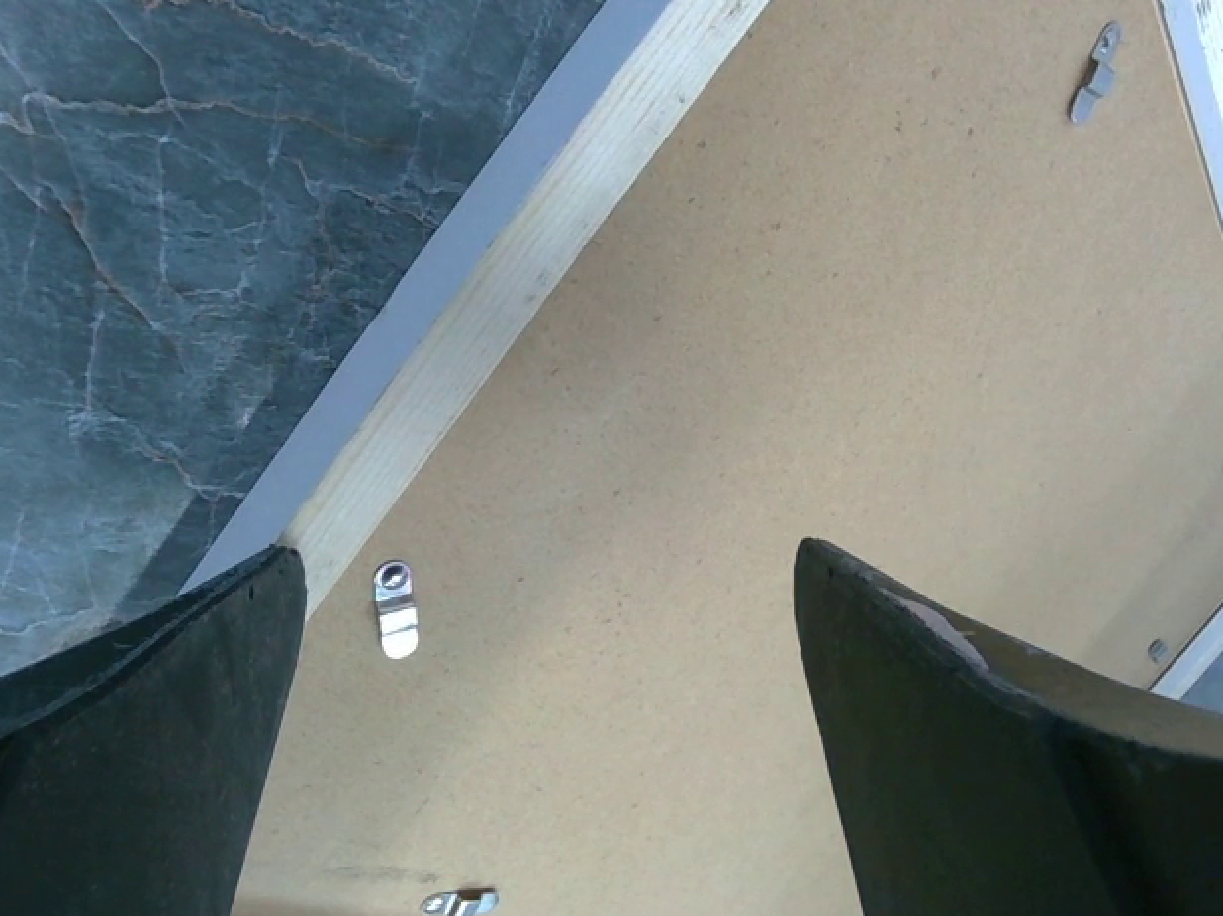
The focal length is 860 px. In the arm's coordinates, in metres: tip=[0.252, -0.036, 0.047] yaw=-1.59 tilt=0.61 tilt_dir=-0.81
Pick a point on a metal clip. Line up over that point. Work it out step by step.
Metal clip: at (390, 584)
Where the gripper would land: (469, 477)
Gap right in the picture ≈ -0.019 m
Gap up in the picture ≈ -0.020 m
Picture right, in the arm's axes = (cos(yaw), sin(yaw)) = (cos(-1.59), sin(-1.59)) = (-0.019, -1.000)
Picture up, in the arm's axes = (-sin(yaw), cos(yaw)) = (1.000, -0.019)
Move = gap right × picture right + gap up × picture up = -0.019 × (-0.019, -1.000) + (-0.020) × (1.000, -0.019) = (-0.020, 0.019) m
Goal = tip + move = (0.252, -0.036) + (-0.020, 0.019) = (0.232, -0.017) m
Length of the move = √((-0.020)² + 0.019²) = 0.028 m
Lined up already (within 0.02 m)? 0.028 ≥ 0.02, so no
